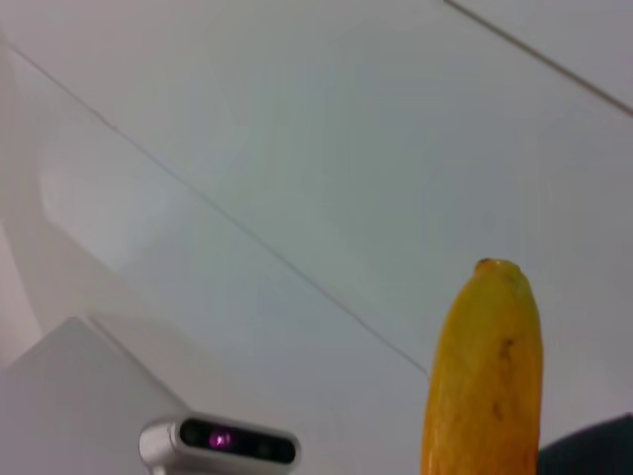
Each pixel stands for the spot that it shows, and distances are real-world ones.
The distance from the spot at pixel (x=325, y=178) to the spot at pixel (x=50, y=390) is 41.7 in.
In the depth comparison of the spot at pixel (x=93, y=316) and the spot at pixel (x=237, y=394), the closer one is the spot at pixel (x=237, y=394).
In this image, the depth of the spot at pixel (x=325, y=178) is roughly 22.5 in.
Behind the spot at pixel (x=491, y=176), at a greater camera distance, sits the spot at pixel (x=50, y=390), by 35.0 in.
